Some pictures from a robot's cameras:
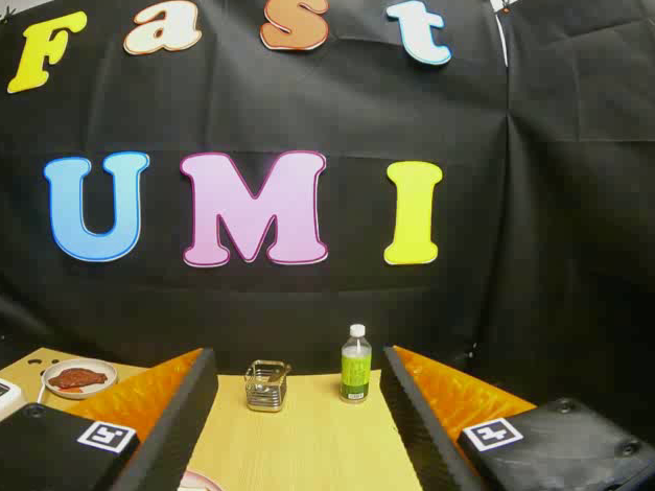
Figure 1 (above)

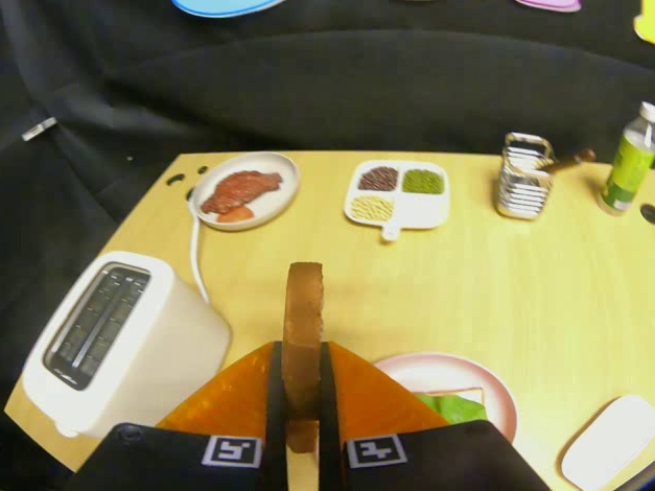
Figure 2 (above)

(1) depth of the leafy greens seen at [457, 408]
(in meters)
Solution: about 0.28 m
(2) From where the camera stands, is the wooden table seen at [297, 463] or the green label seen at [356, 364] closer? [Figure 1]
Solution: the wooden table
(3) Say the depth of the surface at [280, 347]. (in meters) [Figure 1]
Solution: about 0.86 m
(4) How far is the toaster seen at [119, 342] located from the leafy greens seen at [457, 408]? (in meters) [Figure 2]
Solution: about 0.31 m
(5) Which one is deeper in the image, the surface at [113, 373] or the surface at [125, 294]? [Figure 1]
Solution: the surface at [125, 294]
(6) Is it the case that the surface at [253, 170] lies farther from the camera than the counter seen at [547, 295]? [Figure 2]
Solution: yes
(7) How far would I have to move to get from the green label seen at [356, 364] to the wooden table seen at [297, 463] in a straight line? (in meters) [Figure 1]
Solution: about 0.25 m
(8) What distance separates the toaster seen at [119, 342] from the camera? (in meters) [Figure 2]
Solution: about 0.23 m
